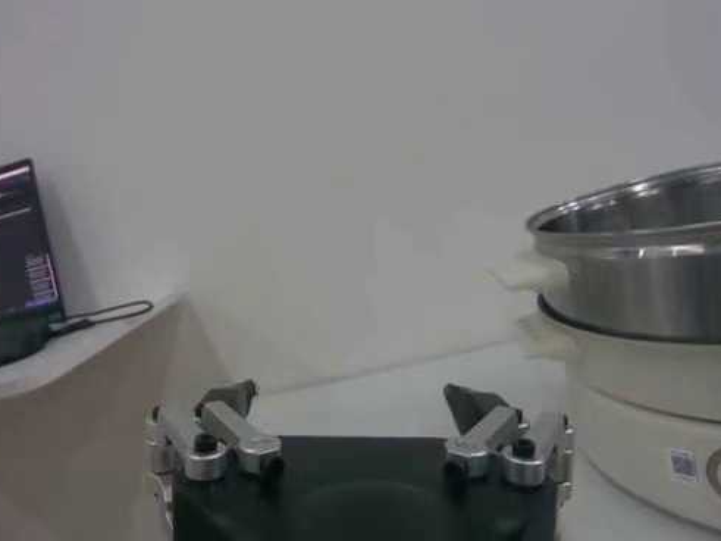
The distance between the camera and the steamer near [683, 318] comes out to 12 inches.
The distance between the camera and pixel [608, 194] comes out to 20 inches.
Looking through the camera, pixel [696, 331] is about 12 inches away.
Between pixel [702, 277] and pixel [557, 128], the lens is nearest to pixel [702, 277].
Pixel [635, 315] and the steamer near [683, 318] are 1 inch apart.
